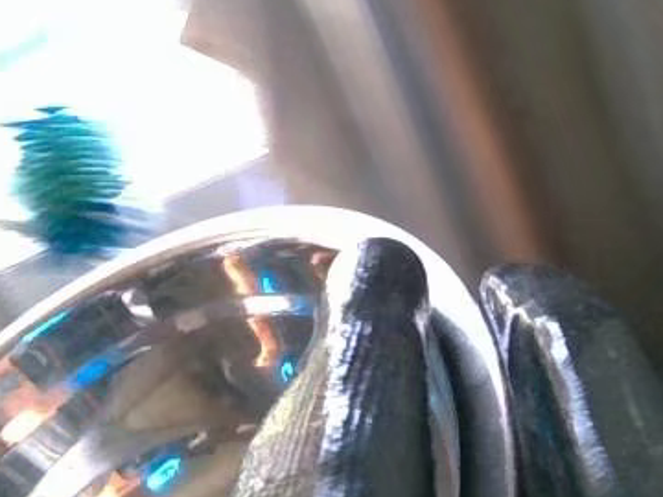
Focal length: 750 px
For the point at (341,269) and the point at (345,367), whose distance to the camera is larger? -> the point at (341,269)
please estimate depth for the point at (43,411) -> about 16.8 cm
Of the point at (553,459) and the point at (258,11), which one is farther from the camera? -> the point at (258,11)
